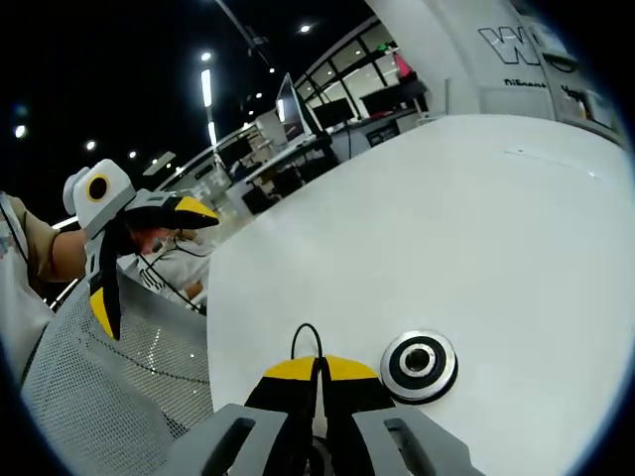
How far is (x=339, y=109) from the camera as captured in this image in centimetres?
211.8

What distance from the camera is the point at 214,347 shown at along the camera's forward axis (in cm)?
19.7

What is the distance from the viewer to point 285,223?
0.388 metres

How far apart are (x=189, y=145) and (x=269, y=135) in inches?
71.67

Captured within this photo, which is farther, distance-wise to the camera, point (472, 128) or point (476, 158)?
point (472, 128)

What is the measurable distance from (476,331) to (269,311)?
18.8 centimetres

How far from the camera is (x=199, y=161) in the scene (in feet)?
12.664

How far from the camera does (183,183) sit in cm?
392.2

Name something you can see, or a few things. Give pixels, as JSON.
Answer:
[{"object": "ring", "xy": [306, 339]}]

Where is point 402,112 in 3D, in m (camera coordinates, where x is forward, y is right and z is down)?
(1.656, 0.830, -1.401)

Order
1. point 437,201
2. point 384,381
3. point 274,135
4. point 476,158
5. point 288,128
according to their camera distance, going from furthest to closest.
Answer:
point 274,135, point 288,128, point 476,158, point 437,201, point 384,381

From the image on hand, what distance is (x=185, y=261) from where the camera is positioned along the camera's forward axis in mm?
840

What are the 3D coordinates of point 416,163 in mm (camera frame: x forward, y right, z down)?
(356, 189, -174)

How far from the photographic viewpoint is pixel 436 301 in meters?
0.133

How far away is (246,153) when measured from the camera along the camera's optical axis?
308.1 cm

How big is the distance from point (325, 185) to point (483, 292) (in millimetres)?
410

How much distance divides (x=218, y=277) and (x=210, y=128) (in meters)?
4.585

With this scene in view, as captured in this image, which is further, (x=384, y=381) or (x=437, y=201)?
(x=437, y=201)
